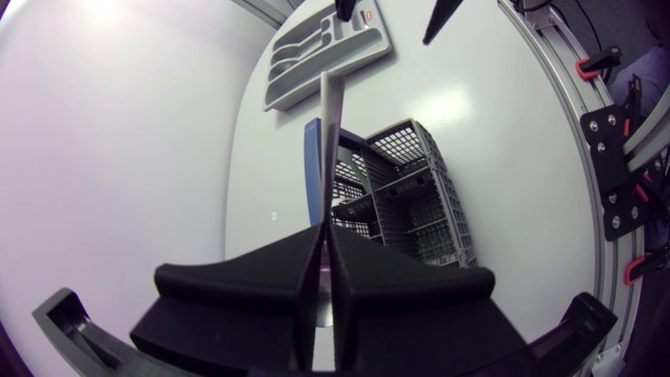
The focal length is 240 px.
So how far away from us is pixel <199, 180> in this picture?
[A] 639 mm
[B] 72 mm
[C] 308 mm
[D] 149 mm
A

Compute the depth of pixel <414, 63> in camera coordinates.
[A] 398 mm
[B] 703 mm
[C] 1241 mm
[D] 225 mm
A

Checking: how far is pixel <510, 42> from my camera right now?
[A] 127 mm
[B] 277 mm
B

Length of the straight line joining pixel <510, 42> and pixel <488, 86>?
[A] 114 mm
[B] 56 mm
A

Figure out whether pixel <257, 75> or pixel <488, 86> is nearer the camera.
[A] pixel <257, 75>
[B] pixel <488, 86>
B

